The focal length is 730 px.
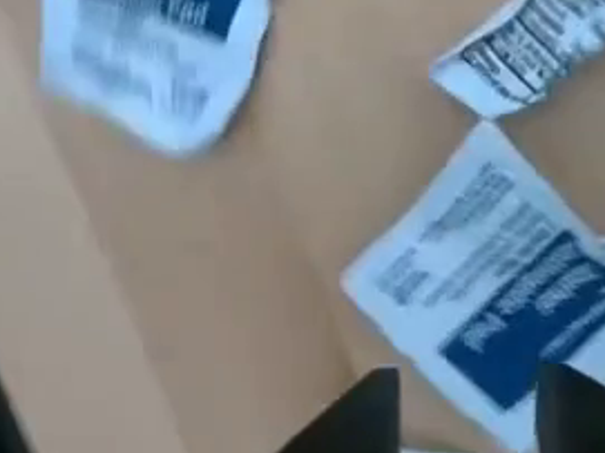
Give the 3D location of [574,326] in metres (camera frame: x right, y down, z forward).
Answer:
(0.050, 0.018, 0.126)

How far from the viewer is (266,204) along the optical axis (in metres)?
0.15

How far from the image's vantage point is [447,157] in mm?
132

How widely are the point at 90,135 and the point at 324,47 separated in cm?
5.7

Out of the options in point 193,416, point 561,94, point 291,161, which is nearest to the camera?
point 561,94

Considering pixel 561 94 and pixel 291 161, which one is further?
pixel 291 161

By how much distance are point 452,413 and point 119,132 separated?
9.1 cm

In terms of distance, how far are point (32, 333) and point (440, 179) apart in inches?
4.23

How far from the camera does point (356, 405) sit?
0.287 feet

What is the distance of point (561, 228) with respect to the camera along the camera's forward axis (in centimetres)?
12.4

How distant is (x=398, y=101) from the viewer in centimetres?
13.4

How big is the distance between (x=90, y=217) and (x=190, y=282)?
28mm

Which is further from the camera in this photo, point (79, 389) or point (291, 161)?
point (79, 389)

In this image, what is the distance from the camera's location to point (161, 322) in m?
0.17

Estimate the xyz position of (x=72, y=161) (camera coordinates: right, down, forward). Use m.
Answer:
(-0.049, -0.014, 0.167)

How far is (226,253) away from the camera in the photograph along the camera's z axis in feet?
0.51

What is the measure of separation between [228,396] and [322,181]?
5.3 centimetres

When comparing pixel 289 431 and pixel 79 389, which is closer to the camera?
pixel 289 431

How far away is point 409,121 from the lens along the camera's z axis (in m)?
0.13

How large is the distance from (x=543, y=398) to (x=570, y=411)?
0.01 meters

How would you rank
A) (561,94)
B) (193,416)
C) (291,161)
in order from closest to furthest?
1. (561,94)
2. (291,161)
3. (193,416)

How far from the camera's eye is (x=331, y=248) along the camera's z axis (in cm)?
14.5

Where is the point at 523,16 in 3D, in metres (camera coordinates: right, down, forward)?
(0.037, -0.035, 0.119)
